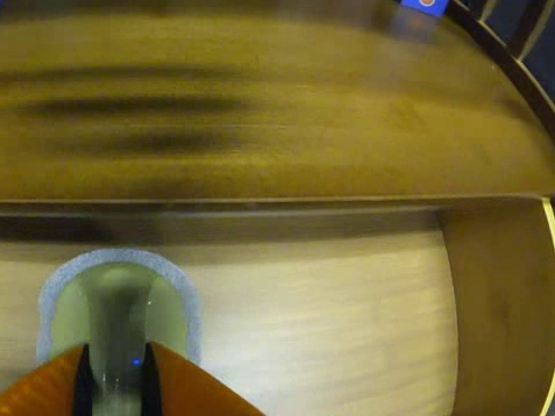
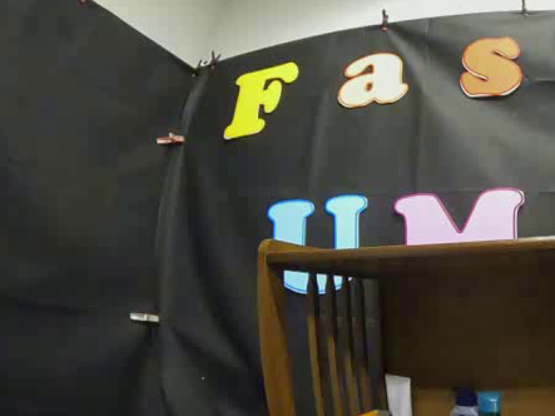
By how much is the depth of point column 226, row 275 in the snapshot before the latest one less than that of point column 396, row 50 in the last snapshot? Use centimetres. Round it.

110 centimeters

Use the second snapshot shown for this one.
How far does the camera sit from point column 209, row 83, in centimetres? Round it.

169 centimeters

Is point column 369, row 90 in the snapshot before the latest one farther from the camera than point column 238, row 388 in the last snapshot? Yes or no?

no

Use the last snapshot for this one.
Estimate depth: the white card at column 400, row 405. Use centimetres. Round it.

60 centimeters

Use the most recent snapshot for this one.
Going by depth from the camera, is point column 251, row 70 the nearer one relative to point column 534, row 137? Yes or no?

no

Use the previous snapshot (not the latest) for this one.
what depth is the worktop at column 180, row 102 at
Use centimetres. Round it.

13 centimeters

